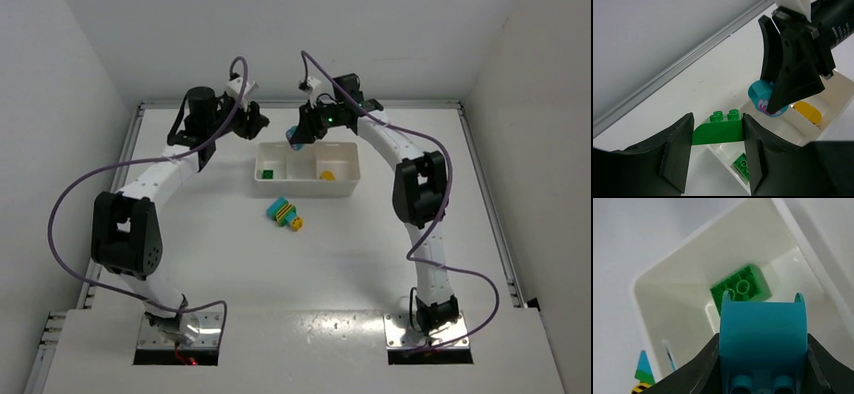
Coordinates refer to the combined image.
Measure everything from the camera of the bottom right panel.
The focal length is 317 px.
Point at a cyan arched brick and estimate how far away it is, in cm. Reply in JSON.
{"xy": [763, 333], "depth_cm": 11.4}
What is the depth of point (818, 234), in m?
0.298
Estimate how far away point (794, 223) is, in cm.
21.0
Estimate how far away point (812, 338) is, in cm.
13.5
